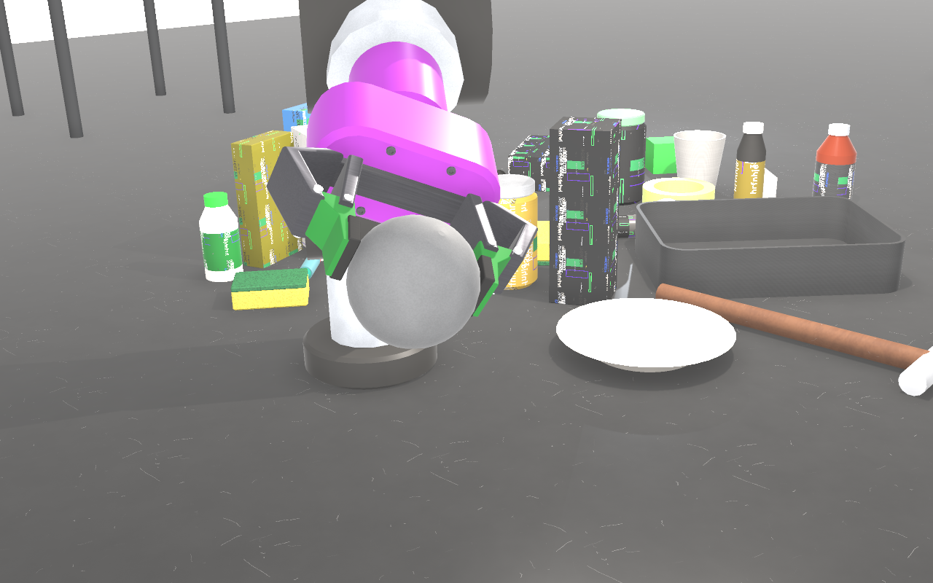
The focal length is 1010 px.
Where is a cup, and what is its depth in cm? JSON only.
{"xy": [699, 154], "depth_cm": 163.3}
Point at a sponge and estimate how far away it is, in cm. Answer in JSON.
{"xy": [270, 288], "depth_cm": 122.7}
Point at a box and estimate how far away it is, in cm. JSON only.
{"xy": [256, 202], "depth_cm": 134.1}
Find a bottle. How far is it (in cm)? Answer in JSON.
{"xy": [835, 164], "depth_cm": 151.1}
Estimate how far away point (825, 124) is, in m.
2.17
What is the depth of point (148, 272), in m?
1.38
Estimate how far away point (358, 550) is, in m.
0.76
